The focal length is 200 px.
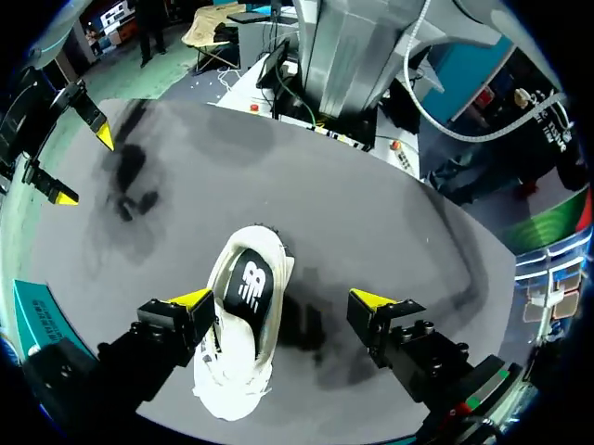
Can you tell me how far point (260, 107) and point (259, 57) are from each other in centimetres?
53.4

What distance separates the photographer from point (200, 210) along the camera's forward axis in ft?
0.943

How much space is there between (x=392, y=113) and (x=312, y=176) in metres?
0.708

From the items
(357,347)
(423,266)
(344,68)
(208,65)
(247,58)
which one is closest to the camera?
(357,347)

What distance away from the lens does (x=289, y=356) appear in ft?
0.791

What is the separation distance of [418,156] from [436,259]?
0.533m

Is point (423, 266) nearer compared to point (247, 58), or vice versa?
point (423, 266)

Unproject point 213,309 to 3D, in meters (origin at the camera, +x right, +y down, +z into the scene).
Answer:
(-0.046, 0.052, 0.103)

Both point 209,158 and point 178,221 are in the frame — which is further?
point 209,158

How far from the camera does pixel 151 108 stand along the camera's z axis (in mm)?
339

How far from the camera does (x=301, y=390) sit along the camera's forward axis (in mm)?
224

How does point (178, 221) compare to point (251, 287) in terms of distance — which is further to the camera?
point (178, 221)

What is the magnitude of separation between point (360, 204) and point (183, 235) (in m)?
0.293

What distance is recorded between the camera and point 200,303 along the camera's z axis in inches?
3.45

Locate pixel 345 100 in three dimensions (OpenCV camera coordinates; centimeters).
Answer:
(18.4, -40.1, 54.2)

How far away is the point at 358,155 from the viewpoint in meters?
0.346

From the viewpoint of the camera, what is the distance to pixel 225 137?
12.92 inches

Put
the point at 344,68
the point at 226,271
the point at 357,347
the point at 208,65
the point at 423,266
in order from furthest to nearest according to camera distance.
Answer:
the point at 208,65 → the point at 344,68 → the point at 423,266 → the point at 357,347 → the point at 226,271

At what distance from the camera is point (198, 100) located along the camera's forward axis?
127.2 cm

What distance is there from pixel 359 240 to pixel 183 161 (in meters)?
0.335

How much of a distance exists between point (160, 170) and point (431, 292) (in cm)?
56.1

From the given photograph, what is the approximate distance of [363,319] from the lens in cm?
8.4

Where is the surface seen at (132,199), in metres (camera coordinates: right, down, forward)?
(-0.294, -0.041, 0.278)
